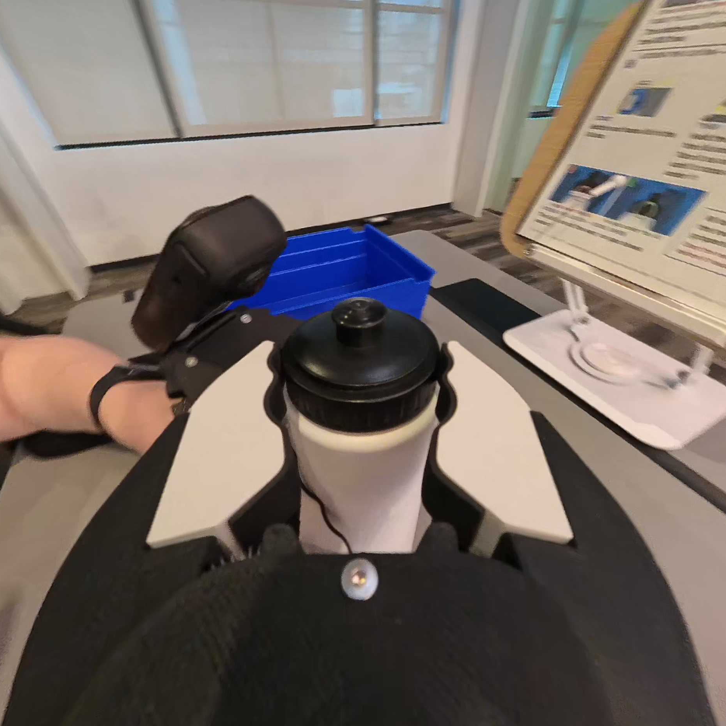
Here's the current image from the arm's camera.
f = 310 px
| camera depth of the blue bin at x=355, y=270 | 57.3 centimetres. |
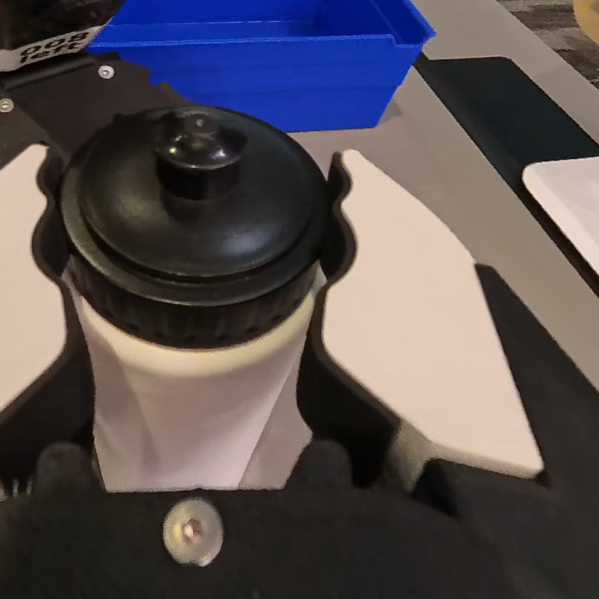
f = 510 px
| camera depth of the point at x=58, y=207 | 10.7 centimetres. |
